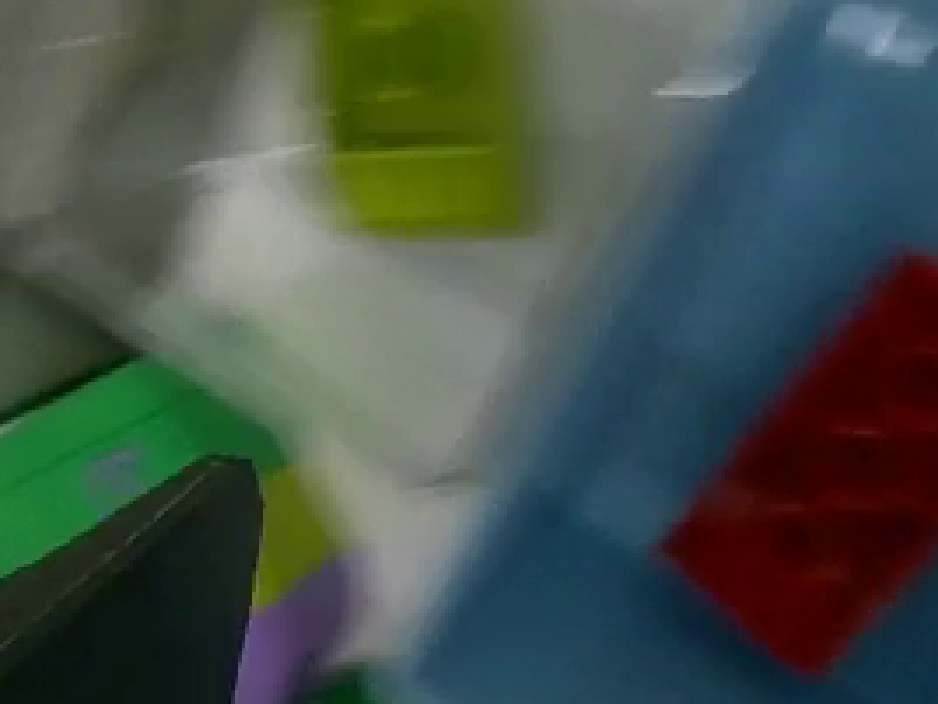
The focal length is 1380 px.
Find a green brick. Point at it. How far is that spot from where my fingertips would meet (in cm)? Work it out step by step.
Where the fingertips would meet: pixel (601, 487), depth ≈ 14.9 cm
Green brick: pixel (418, 78), depth ≈ 22.2 cm
Forward = object depth − fingertip depth = 22.2 − 14.9 = 7.3 cm
Right of the fingertips ≈ -3.1 cm
Down from the fingertips ≈ -5.5 cm
Straight-line distance = √(forward² + right² + down²) = √(7.3² + (-3.1)² + (-5.5)²) = 9.7 cm
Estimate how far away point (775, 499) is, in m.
0.209
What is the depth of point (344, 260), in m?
0.259
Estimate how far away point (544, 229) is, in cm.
24.5
